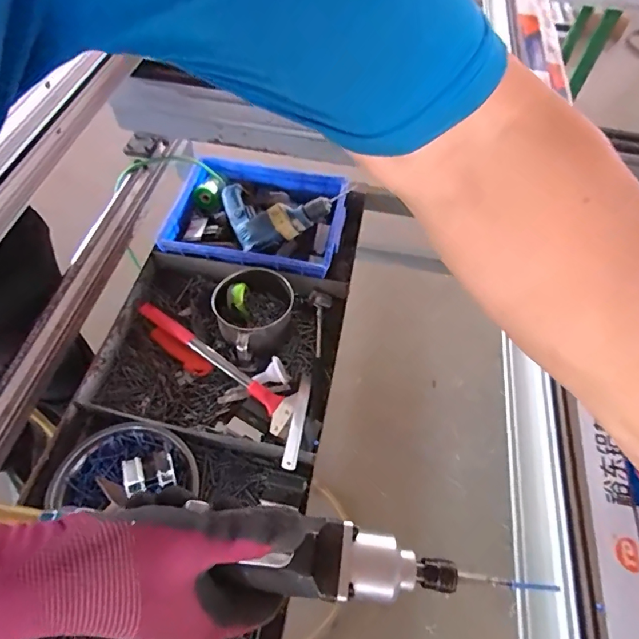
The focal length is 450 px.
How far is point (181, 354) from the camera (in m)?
0.815
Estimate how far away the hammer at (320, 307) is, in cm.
87.7
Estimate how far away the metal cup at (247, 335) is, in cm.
84.0
